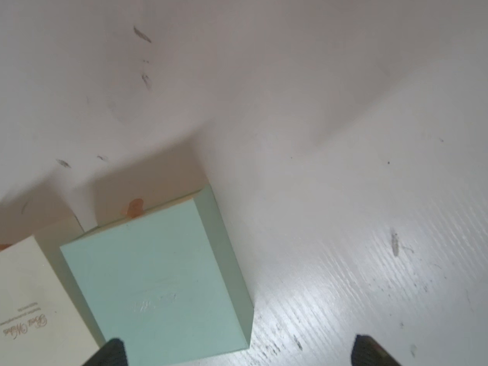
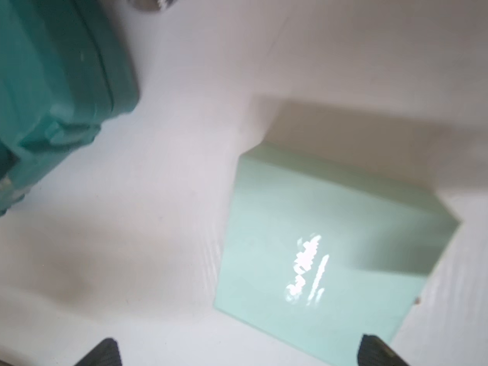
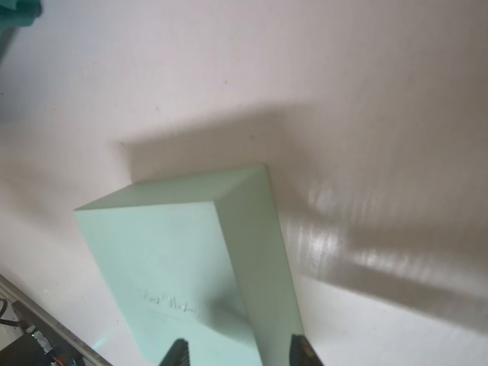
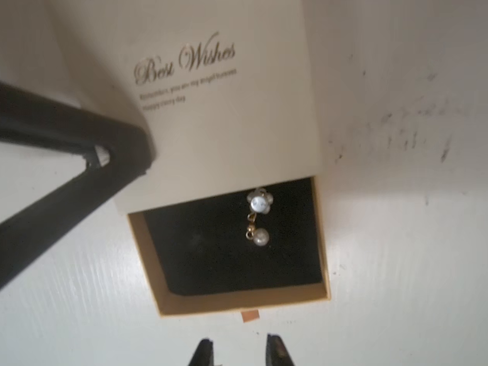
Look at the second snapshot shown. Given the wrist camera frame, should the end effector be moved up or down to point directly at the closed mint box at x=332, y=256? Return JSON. {"estimate": "up"}
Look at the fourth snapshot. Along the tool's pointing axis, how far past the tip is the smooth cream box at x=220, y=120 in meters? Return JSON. {"estimate_m": 0.043}
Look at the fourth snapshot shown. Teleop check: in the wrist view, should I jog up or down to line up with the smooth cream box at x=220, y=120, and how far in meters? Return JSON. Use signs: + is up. {"up_m": 0.071}
